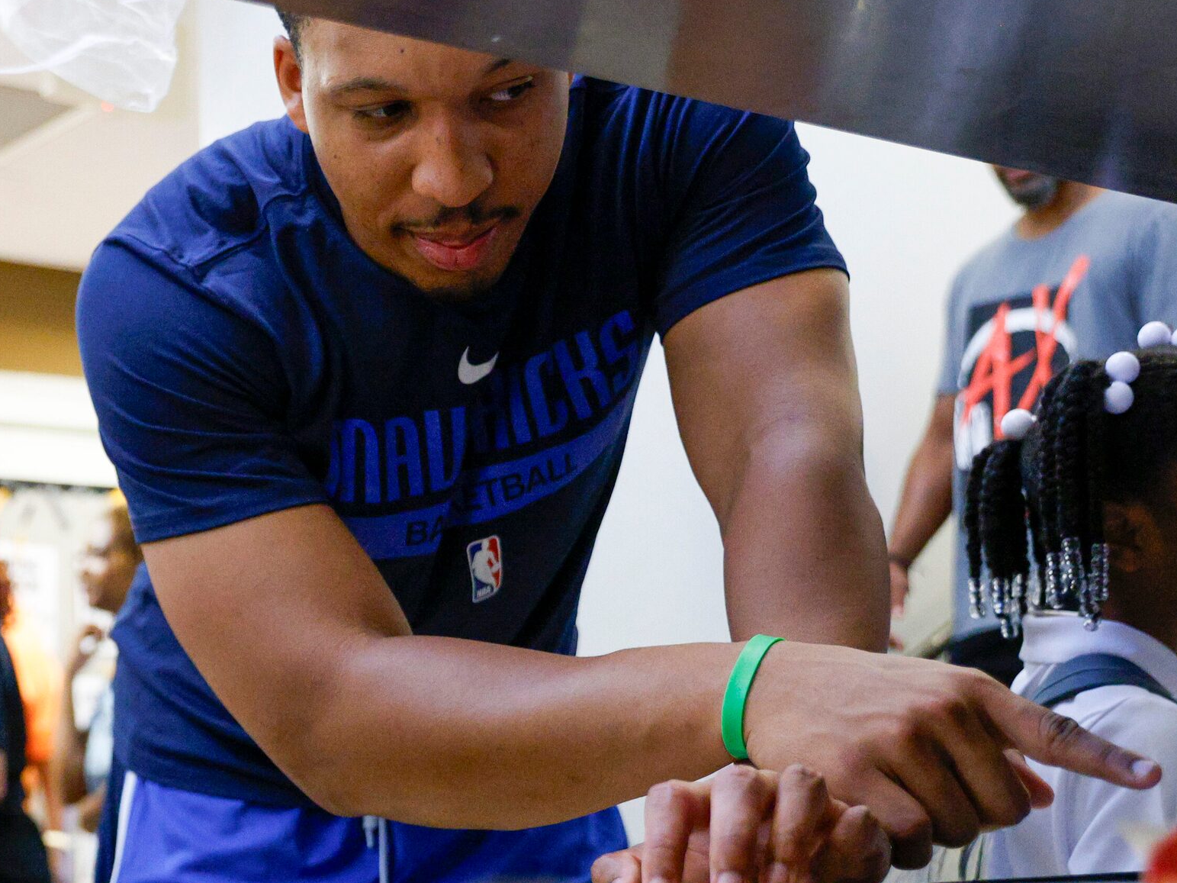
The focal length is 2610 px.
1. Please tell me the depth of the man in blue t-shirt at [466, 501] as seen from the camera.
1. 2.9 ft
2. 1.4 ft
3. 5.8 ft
3
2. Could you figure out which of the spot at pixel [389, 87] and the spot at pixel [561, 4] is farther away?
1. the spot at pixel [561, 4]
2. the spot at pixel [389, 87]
2
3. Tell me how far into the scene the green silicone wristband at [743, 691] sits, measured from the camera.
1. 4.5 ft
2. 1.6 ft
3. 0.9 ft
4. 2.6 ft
1
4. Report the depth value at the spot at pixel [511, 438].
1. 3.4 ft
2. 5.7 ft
2
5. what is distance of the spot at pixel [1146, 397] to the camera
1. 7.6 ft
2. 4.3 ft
1
